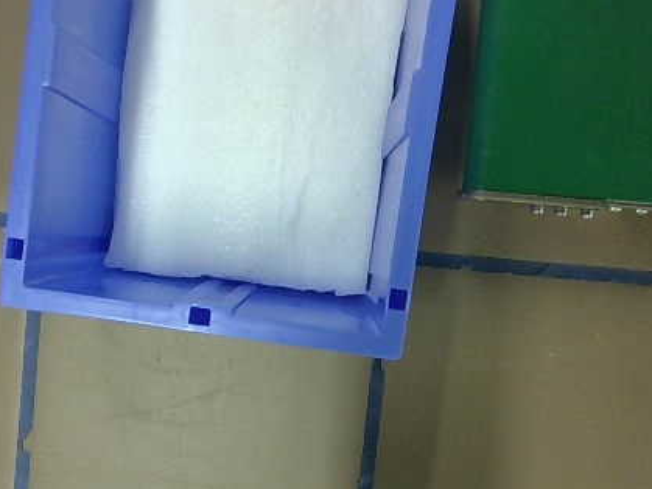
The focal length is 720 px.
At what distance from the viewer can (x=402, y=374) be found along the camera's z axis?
49.1cm

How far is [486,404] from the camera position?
0.493 metres

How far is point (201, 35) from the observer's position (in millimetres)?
454

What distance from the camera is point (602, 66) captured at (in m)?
0.419

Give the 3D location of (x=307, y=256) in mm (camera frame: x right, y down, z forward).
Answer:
(-12, 7, 458)

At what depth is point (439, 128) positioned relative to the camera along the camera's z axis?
0.487 meters

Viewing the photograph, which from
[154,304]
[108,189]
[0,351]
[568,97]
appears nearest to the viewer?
[154,304]

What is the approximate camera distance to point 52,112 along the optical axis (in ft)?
1.186

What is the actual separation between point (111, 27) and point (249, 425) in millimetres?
271

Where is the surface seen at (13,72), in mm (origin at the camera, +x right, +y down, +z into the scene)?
(-210, -116, 483)

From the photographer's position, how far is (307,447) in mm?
491

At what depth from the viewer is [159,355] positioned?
0.488 metres

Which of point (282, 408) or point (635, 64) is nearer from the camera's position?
point (635, 64)

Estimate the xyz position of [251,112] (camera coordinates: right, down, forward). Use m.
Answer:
(-0.047, -0.082, 0.455)

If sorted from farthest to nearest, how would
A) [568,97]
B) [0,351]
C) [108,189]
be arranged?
[0,351]
[108,189]
[568,97]

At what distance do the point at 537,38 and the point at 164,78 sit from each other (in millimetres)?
223

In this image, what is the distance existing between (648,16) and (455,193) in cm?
15.0

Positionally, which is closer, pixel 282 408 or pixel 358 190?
pixel 358 190

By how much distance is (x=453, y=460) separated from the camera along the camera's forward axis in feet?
1.618

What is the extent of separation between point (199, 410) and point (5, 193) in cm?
19.8

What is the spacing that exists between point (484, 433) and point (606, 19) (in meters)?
0.270

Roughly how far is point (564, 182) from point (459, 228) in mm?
88

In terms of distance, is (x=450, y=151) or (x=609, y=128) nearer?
(x=609, y=128)
